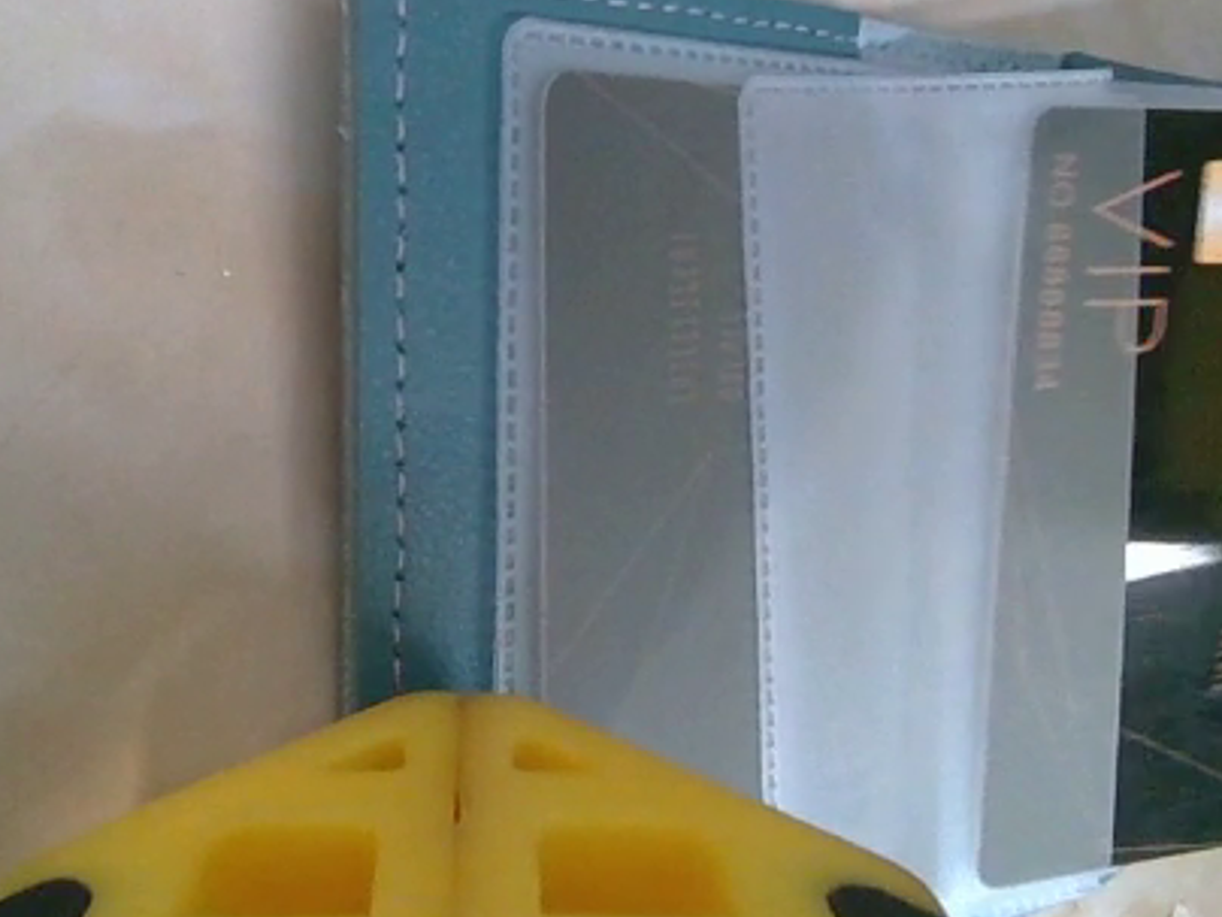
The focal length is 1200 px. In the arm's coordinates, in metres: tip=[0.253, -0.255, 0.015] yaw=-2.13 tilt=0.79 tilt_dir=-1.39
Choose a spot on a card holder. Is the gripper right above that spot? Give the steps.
Card holder: pixel (421, 346)
Spot straight below the gripper: (424, 745)
Error right in the picture ≈ -0.006 m
Error up in the picture ≈ 0.032 m
Picture right, in the arm's axes = (cos(yaw), sin(yaw)) = (cos(-2.13), sin(-2.13)) = (-0.531, -0.848)
Picture up, in the arm's axes = (-sin(yaw), cos(yaw)) = (0.848, -0.531)
Move = error right × picture right + error up × picture up = -0.006 × (-0.531, -0.848) + 0.032 × (0.848, -0.531) = (0.030, -0.012) m
New position = tip + move = (0.253, -0.255) + (0.030, -0.012) = (0.283, -0.267) m
Distance to move = √(0.030² + (-0.012)²) = 0.032 m
Lined up (within 0.02 m)? 0.032 ≥ 0.02, so no
